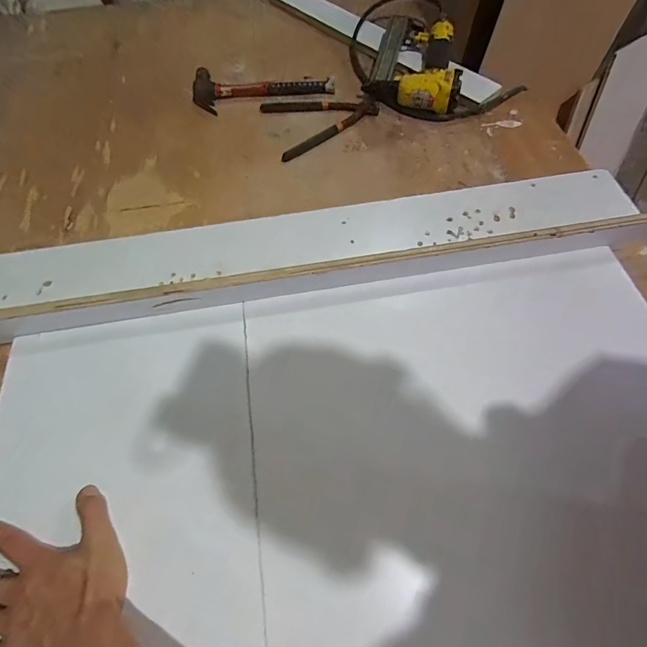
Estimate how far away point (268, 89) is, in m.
0.69
